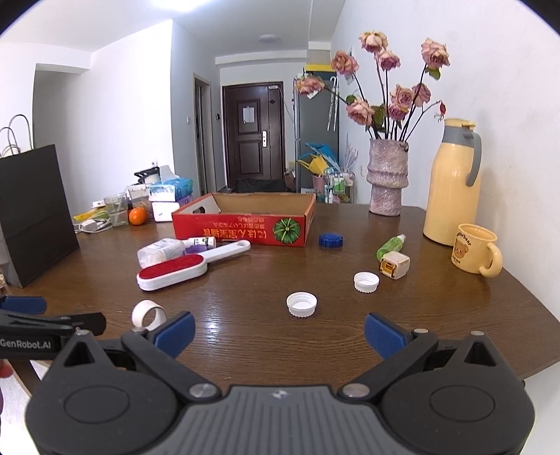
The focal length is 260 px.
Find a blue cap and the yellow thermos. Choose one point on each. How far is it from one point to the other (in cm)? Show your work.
Blue cap: at (330, 240), depth ≈ 54.5 cm
Yellow thermos: at (452, 189), depth ≈ 49.5 cm
Difference in the image plane ≈ 31.5 cm
Depth difference = 54.5 - 49.5 = 5.0 cm
Straight-line distance = √(difference in the image plane² + depth difference²) = √(31.5² + 5.0²) = 31.9 cm
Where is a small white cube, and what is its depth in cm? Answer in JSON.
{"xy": [394, 265], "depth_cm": 41.0}
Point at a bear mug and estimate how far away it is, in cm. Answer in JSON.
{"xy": [474, 254], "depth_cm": 40.5}
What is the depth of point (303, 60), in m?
3.814
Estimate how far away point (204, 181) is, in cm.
400.8
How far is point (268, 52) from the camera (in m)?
3.642
